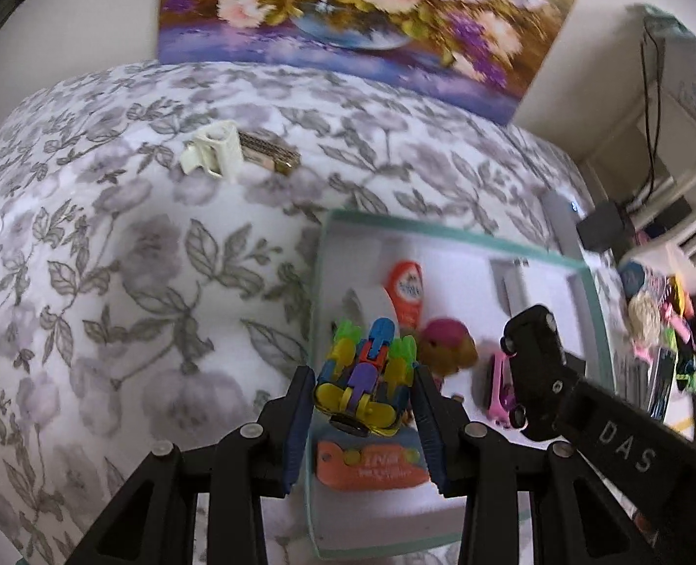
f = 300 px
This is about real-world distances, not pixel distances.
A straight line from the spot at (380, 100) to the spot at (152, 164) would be 285 mm long.
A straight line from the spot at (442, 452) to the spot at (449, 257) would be 199 mm long.
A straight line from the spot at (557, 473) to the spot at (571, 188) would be 495 mm long.
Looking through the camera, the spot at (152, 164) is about 235 mm away.
